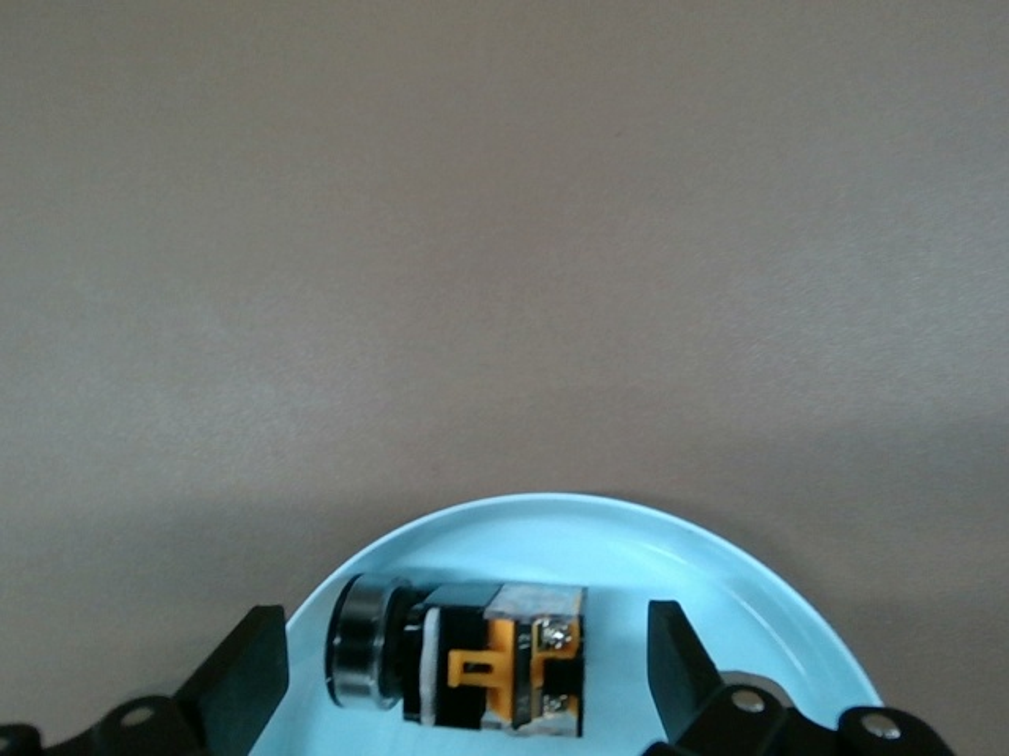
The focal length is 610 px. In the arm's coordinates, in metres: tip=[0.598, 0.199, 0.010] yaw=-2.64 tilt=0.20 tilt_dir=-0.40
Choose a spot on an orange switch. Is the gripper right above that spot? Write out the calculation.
Orange switch: pixel (467, 660)
Where the gripper would land: (471, 615)
Error right in the image ≈ 0.003 m
Error up in the image ≈ -0.005 m
Image right, in the arm's axes = (cos(yaw), sin(yaw)) = (cos(-2.64), sin(-2.64)) = (-0.877, -0.481)
Image up, in the arm's axes = (-sin(yaw), cos(yaw)) = (0.481, -0.877)
Move = error right × image right + error up × image up = 0.003 × (-0.877, -0.481) + (-0.005) × (0.481, -0.877) = (-0.005, 0.003) m
New position = tip + move = (0.598, 0.199) + (-0.005, 0.003) = (0.593, 0.202) m
Length of the move = √((-0.005)² + 0.003²) = 0.006 m
Lined up (within 0.02 m)? 0.006 < 0.02, so yes
